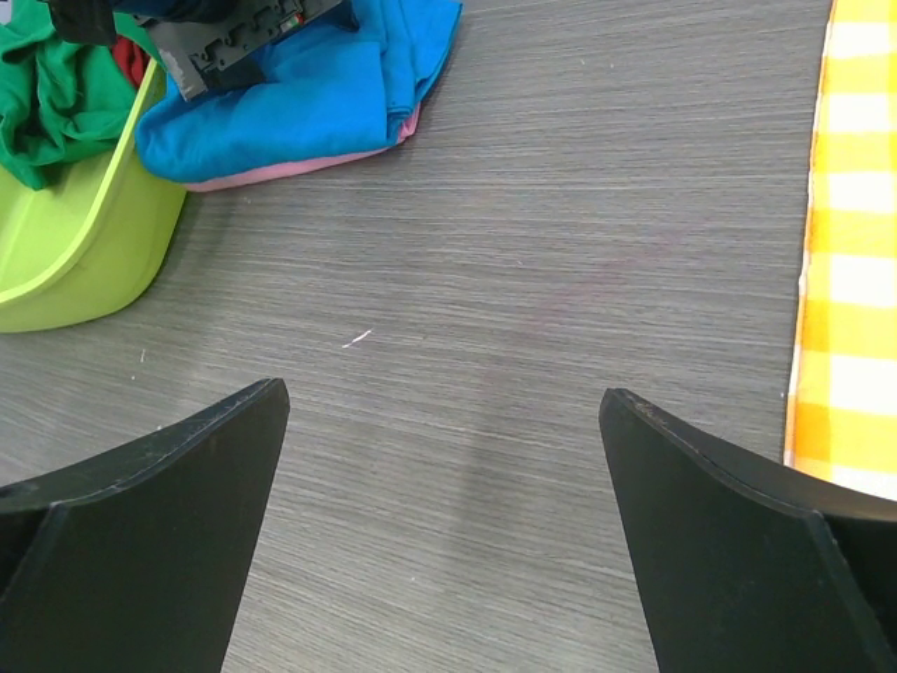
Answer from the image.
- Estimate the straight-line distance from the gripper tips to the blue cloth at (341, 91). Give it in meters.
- 0.294m
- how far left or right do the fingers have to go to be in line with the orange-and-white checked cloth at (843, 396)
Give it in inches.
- right: 6.8in
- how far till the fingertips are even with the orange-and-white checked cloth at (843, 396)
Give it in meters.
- 0.050m
